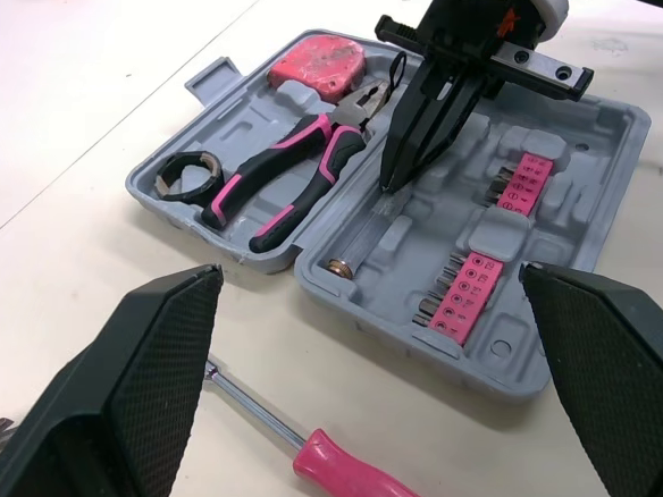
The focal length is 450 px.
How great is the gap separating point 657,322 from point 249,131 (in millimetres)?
282

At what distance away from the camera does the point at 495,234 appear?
0.210 meters

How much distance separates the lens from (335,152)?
0.861 ft

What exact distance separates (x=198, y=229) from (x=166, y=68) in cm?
24.2

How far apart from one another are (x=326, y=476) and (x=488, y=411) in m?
0.068

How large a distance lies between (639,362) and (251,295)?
0.623ft

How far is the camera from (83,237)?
0.286 m

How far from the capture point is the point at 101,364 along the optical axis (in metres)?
0.062

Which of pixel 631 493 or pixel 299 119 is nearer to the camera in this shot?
pixel 631 493

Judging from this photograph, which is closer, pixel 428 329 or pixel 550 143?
pixel 428 329

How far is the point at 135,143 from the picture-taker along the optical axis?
34.2 centimetres

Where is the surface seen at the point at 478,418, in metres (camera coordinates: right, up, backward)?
(0.058, -0.067, -0.178)

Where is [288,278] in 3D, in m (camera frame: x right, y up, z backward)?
(-0.022, -0.016, -0.234)

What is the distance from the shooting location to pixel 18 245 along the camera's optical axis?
0.965 feet

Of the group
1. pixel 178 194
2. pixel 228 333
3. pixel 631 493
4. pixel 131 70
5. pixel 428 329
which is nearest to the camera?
pixel 631 493

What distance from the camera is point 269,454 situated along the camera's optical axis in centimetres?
18.6

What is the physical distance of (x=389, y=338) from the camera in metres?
0.189

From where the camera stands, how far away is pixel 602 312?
0.072 metres

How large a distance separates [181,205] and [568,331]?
0.226m

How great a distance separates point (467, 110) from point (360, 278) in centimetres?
10.0

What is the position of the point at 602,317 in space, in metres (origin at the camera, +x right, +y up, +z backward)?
(0.044, -0.011, -0.072)

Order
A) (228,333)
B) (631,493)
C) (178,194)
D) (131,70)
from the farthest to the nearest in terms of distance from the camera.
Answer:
1. (131,70)
2. (178,194)
3. (228,333)
4. (631,493)

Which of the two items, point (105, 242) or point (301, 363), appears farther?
point (105, 242)
